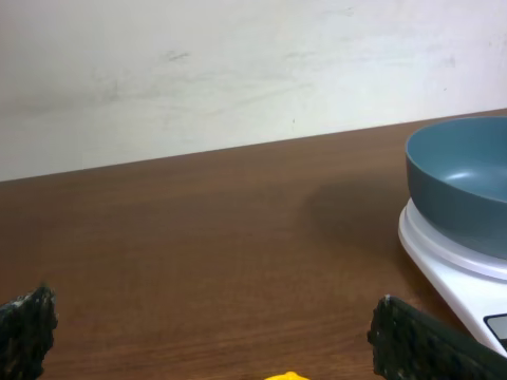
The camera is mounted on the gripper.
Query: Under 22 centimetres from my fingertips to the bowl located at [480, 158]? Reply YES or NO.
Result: NO
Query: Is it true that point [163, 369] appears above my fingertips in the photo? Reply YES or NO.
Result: NO
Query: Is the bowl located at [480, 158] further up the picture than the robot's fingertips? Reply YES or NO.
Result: YES
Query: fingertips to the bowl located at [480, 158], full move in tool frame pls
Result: right: 26.8 centimetres; down: 5.3 centimetres; forward: 25.8 centimetres
